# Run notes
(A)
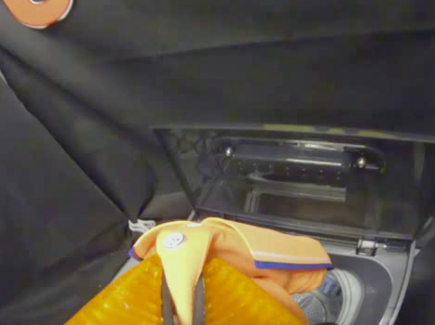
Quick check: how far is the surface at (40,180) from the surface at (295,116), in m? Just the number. 0.888
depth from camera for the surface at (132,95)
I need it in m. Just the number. 0.754
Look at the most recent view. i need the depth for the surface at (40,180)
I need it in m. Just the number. 0.951
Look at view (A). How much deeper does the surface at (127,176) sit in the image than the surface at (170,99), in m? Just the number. 0.354
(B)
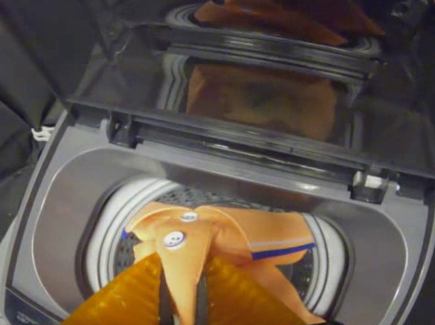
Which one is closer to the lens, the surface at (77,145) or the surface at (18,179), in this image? surface at (77,145)
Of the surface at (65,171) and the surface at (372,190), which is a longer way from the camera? surface at (65,171)
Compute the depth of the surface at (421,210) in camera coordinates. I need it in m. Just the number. 0.194
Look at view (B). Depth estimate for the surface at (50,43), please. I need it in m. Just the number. 0.157
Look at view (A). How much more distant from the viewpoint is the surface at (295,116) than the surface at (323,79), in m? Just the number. 0.111
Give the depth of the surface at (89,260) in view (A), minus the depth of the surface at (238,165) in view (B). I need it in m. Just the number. 0.991
